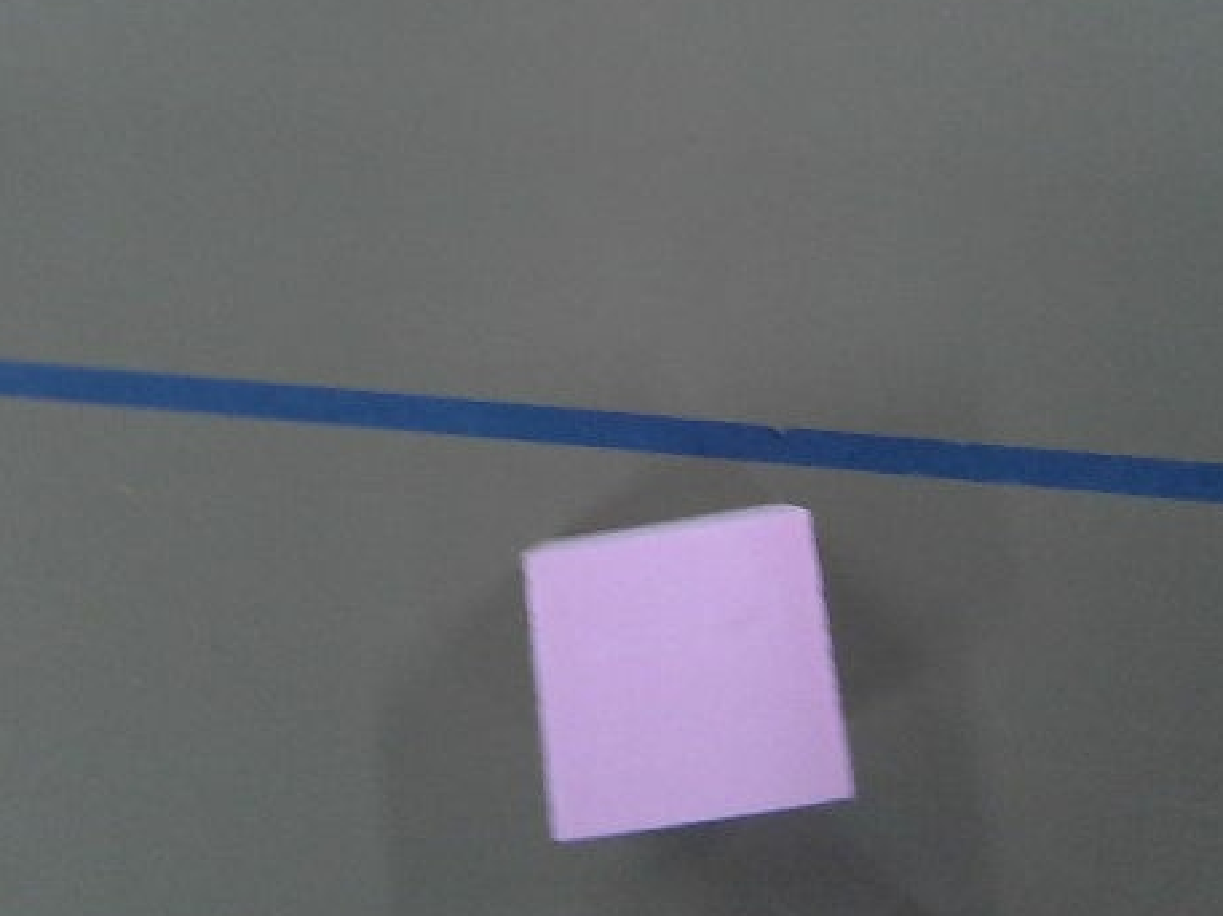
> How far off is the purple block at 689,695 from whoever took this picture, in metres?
~0.263 metres.
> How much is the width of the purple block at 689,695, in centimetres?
~6.3 centimetres.
